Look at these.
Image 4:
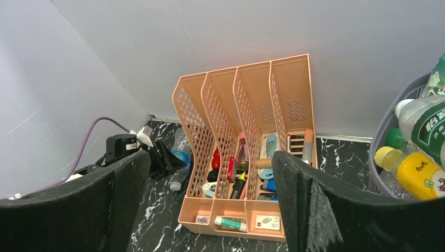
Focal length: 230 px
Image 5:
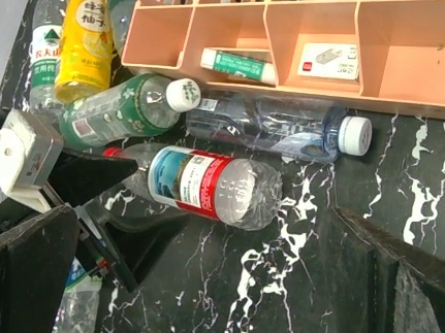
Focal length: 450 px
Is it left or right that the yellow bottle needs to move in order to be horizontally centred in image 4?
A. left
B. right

A

